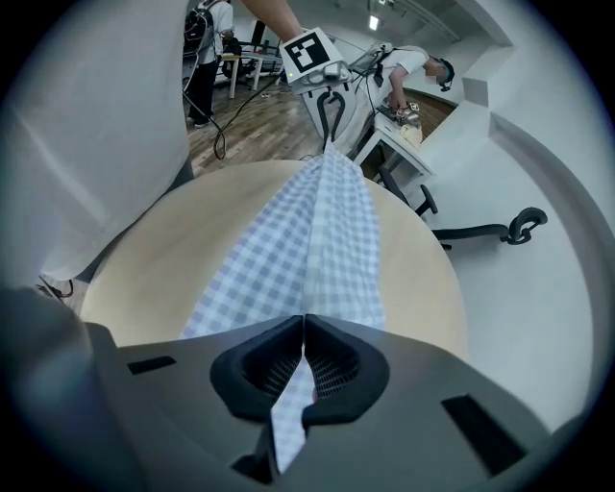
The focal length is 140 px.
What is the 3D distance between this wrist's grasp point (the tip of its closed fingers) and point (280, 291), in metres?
0.075

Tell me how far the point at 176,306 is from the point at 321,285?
18.4 centimetres

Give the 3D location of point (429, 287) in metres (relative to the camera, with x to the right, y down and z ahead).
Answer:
(0.312, 0.112, 0.292)

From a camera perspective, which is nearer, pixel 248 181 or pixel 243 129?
pixel 248 181

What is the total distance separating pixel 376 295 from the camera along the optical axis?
0.723 ft

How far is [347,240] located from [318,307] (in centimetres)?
11.9

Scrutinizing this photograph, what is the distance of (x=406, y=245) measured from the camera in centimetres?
31.8

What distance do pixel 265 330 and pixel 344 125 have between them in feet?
1.064

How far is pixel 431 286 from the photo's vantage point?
299 mm

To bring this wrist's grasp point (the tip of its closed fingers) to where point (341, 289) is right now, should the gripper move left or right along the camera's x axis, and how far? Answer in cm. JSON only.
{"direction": "right", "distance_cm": 5.9}

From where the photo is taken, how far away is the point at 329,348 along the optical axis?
0.253ft

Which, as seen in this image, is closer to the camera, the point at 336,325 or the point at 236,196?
the point at 336,325

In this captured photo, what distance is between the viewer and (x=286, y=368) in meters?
0.082

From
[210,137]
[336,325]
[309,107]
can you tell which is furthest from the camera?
[210,137]

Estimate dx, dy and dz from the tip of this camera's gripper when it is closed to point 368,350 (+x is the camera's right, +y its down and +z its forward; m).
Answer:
(0.037, -0.002, -0.050)

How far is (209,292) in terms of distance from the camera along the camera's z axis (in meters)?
0.151

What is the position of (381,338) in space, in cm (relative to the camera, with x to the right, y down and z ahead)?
(4.1, 5.1, 6.5)

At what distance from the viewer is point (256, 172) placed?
0.810 feet

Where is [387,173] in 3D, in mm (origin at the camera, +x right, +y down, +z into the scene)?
(434, -363, 660)

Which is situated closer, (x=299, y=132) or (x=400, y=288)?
(x=400, y=288)

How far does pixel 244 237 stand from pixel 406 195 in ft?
4.669

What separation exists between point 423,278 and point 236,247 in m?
0.407

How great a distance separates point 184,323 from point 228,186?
206mm

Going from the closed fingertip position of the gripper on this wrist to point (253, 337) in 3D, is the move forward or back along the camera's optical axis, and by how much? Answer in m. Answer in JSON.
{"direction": "back", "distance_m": 0.038}

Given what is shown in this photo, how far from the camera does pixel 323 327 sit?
8.8cm

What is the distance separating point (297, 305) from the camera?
0.176 m

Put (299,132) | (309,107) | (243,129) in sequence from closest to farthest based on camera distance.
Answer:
1. (309,107)
2. (243,129)
3. (299,132)
